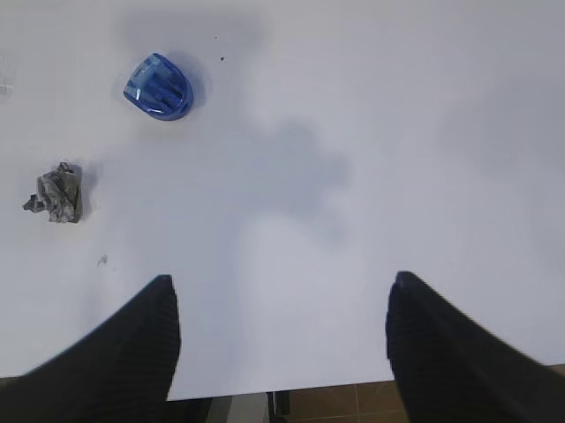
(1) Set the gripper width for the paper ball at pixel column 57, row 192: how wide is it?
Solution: 0.030 metres
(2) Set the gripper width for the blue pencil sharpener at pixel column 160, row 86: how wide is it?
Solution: 0.042 metres
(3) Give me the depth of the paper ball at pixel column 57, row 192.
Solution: 0.275 metres
